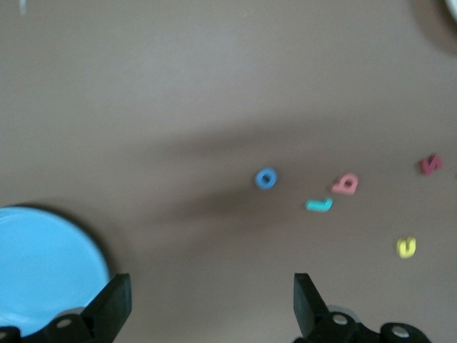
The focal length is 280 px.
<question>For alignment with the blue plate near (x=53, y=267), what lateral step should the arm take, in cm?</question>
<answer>Left by 21.9 centimeters</answer>
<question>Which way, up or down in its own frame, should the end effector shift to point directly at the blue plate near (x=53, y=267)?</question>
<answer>Down</answer>
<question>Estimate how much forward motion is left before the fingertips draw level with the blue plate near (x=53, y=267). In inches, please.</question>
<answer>7.2 inches</answer>
